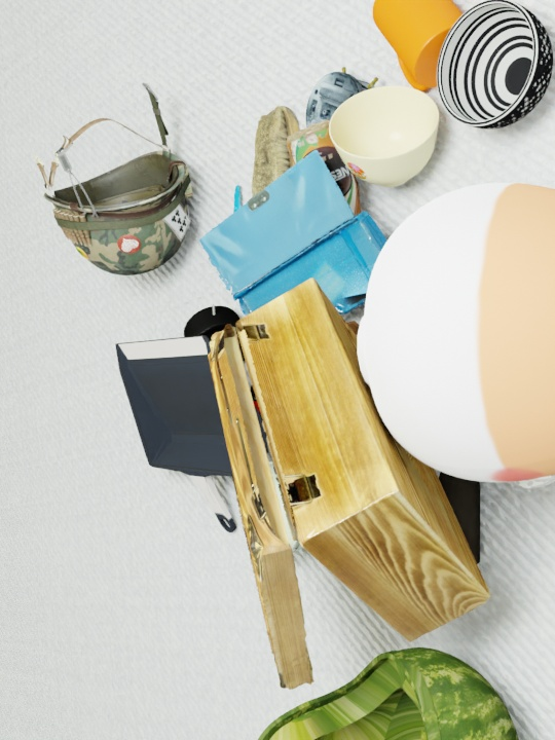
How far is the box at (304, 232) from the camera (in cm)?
109.3
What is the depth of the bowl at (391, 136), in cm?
103.0
